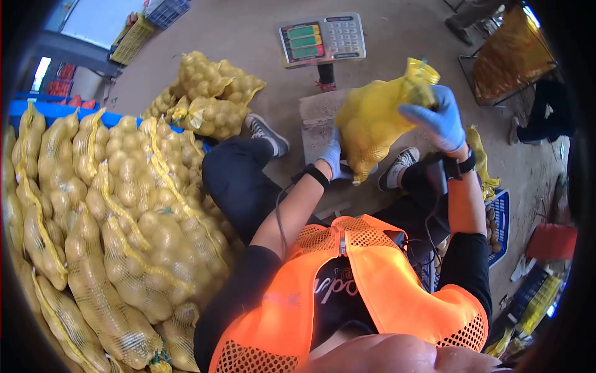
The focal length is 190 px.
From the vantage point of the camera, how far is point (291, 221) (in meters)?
0.400

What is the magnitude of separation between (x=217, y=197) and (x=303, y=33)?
0.510m

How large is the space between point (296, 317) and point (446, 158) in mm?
296

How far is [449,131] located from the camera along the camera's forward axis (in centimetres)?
17.3

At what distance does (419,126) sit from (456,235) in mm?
234

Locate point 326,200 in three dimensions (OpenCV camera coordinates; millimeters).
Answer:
(158, 91, 850)

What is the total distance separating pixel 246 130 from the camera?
0.879 metres

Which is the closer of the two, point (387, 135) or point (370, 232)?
point (370, 232)

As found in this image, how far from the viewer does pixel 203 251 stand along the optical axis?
452 millimetres

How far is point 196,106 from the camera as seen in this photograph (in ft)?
2.274

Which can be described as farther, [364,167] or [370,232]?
[364,167]

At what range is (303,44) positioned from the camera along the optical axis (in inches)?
17.61

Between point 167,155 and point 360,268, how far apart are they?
64.1 cm

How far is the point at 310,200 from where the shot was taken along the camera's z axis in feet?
1.410

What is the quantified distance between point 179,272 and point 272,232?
241 millimetres

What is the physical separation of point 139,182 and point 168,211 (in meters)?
0.113

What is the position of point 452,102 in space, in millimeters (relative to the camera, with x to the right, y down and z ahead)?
(206, -100, 164)

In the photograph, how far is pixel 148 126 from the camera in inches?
18.83

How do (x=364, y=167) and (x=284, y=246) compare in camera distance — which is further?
(x=364, y=167)

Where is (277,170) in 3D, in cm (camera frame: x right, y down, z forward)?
(-6.6, -4.7, 90.3)

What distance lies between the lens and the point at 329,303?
0.223 meters
